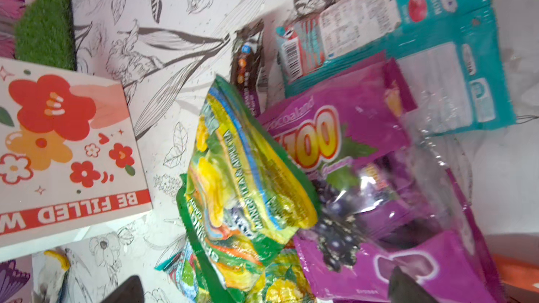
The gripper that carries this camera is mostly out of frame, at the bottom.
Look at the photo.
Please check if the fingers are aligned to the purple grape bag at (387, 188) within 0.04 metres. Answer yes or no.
no

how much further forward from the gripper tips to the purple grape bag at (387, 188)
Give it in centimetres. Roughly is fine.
About 5 centimetres, forward only.

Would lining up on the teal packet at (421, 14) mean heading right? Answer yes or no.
yes

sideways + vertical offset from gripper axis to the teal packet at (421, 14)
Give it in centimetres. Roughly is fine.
The gripper should go 11 centimetres right and 9 centimetres up.

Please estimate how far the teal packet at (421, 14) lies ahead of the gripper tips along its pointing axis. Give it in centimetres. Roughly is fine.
14 centimetres more.

